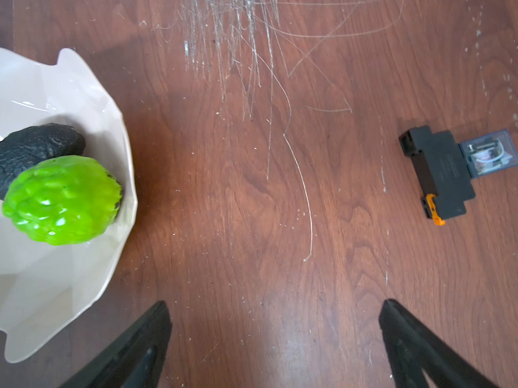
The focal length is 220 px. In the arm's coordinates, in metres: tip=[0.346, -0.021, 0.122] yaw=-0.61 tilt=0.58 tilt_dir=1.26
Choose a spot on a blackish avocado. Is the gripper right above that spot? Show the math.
Blackish avocado: at (40, 143)
Spot straight below the gripper: (296, 254)
Error right in the picture ≈ -0.233 m
Error up in the picture ≈ 0.099 m
Picture right, in the arm's axes = (cos(yaw), sin(yaw)) = (cos(-0.61), sin(-0.61)) = (0.820, -0.573)
Picture up, in the arm's axes = (-sin(yaw), cos(yaw)) = (0.573, 0.820)
Move = error right × picture right + error up × picture up = -0.233 × (0.820, -0.573) + 0.099 × (0.573, 0.820) = (-0.134, 0.215) m
New position = tip + move = (0.346, -0.021) + (-0.134, 0.215) = (0.212, 0.194) m
Distance to move = √((-0.134)² + 0.215²) = 0.253 m
Lined up (within 0.02 m)? 0.253 ≥ 0.02, so no
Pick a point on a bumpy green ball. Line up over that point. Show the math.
Bumpy green ball: at (62, 200)
Spot straight below the gripper: (296, 254)
Error right in the picture ≈ -0.182 m
Error up in the picture ≈ 0.049 m
Picture right, in the arm's axes = (cos(yaw), sin(yaw)) = (cos(-0.61), sin(-0.61)) = (0.820, -0.573)
Picture up, in the arm's axes = (-sin(yaw), cos(yaw)) = (0.573, 0.820)
Move = error right × picture right + error up × picture up = -0.182 × (0.820, -0.573) + 0.049 × (0.573, 0.820) = (-0.121, 0.144) m
New position = tip + move = (0.346, -0.021) + (-0.121, 0.144) = (0.225, 0.123) m
Distance to move = √((-0.121)² + 0.144²) = 0.188 m
Lined up before moving (within 0.02 m)? 0.188 ≥ 0.02, so no
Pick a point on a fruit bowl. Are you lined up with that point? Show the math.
Fruit bowl: at (37, 282)
Spot straight below the gripper: (296, 254)
Error right in the picture ≈ -0.252 m
Error up in the picture ≈ -0.026 m
Picture right, in the arm's axes = (cos(yaw), sin(yaw)) = (cos(-0.61), sin(-0.61)) = (0.820, -0.573)
Picture up, in the arm's axes = (-sin(yaw), cos(yaw)) = (0.573, 0.820)
Move = error right × picture right + error up × picture up = -0.252 × (0.820, -0.573) + (-0.026) × (0.573, 0.820) = (-0.222, 0.123) m
New position = tip + move = (0.346, -0.021) + (-0.222, 0.123) = (0.124, 0.102) m
Distance to move = √((-0.222)² + 0.123²) = 0.254 m
Lined up (within 0.02 m)? 0.254 ≥ 0.02, so no
